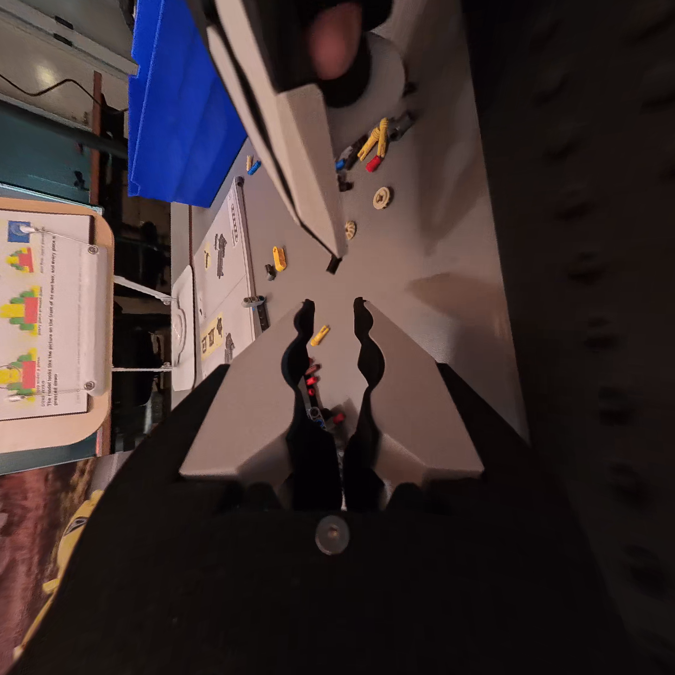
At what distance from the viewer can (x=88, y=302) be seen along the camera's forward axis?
0.387m

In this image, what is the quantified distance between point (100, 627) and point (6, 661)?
18.30 inches

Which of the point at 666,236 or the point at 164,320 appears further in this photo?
the point at 164,320

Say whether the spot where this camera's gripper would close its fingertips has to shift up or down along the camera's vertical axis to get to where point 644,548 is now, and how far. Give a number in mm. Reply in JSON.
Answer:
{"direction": "down", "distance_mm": 73}

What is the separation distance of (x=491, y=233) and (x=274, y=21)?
109 millimetres

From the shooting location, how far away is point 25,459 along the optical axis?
7.898ft

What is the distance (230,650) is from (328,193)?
0.408 ft

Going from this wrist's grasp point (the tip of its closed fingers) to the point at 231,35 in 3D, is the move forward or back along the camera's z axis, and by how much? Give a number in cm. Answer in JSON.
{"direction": "back", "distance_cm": 5.8}

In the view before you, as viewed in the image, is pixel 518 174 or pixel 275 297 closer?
pixel 518 174

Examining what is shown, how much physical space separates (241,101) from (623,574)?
215mm

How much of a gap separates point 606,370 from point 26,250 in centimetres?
60.6

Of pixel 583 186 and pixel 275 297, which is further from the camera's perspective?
pixel 275 297

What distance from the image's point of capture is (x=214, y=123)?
1.029 feet

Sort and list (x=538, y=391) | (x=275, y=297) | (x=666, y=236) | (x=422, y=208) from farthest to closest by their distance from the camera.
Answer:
(x=275, y=297)
(x=422, y=208)
(x=538, y=391)
(x=666, y=236)

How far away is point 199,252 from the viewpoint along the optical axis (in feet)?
1.522

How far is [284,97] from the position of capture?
0.089 m

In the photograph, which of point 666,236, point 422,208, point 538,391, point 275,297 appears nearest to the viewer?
point 666,236

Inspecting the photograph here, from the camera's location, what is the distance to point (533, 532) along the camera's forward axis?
0.054 metres

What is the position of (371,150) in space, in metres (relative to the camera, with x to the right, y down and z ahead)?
(0.023, -0.123, 0.186)

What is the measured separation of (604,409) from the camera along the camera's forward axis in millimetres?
85

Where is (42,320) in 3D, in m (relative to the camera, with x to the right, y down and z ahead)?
(-0.400, -0.024, 0.384)

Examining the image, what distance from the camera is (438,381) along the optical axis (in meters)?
0.089

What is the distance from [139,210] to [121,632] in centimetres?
352.4

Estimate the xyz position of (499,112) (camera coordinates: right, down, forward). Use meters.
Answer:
(0.065, -0.090, 0.113)

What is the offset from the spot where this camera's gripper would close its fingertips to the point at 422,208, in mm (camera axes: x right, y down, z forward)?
(47, -57, 4)

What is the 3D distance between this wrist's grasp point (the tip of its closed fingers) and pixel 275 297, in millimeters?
143

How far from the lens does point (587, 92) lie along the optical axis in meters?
0.090
